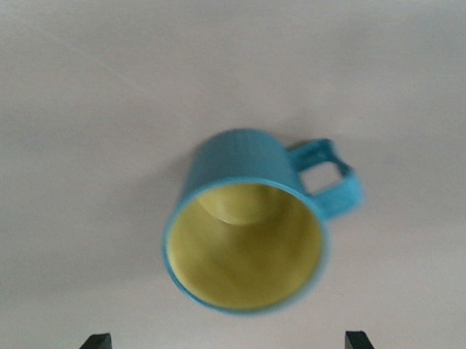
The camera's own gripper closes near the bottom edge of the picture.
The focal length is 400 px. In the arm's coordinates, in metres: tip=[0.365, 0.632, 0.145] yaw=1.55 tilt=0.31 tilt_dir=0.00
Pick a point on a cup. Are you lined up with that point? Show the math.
Cup: at (247, 235)
Where the gripper would land: (236, 205)
Error right in the picture ~ 0.008 m
Error up in the picture ~ -0.017 m
Picture right, in the arm's axes = (cos(yaw), sin(yaw)) = (cos(1.55), sin(1.55)) = (0.021, 1.000)
Picture up, in the arm's axes = (-sin(yaw), cos(yaw)) = (-1.000, 0.021)
Move = error right * picture right + error up * picture up = 0.008 * (0.021, 1.000) + (-0.017) * (-1.000, 0.021) = (0.017, 0.008) m
Goal = tip + move = (0.365, 0.632) + (0.017, 0.008) = (0.382, 0.640) m
Distance to move = sqrt(0.017**2 + 0.008**2) = 0.019 m
Lined up (within 0.02 m)? 0.019 < 0.02, so yes
